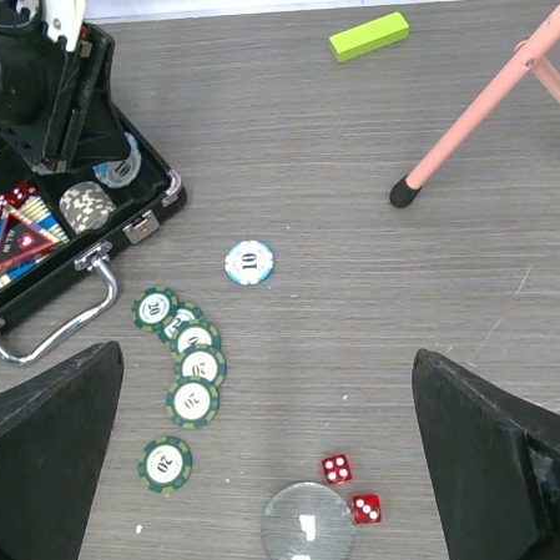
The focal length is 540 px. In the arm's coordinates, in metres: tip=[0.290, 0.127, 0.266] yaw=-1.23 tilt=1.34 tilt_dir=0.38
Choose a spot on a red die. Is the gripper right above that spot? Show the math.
Red die: pixel (334, 464)
Going straight down, the gripper lands at: (325, 482)
Offset right in the image ≈ 0.007 m
Offset up in the image ≈ 0.011 m
Image right, in the arm's axes = (cos(yaw), sin(yaw)) = (cos(-1.23), sin(-1.23)) = (0.334, -0.942)
Image up, in the arm's axes = (-sin(yaw), cos(yaw)) = (0.942, 0.334)
Move = offset right · image right + offset up · image up = 0.007 · (0.334, -0.942) + 0.011 · (0.942, 0.334) = (0.013, -0.003) m
Goal = tip + move = (0.290, 0.127) + (0.013, -0.003) = (0.303, 0.124) m
Length of the move = √(0.013² + (-0.003)²) = 0.013 m
Lined up (within 0.02 m)? 0.013 < 0.02, so yes
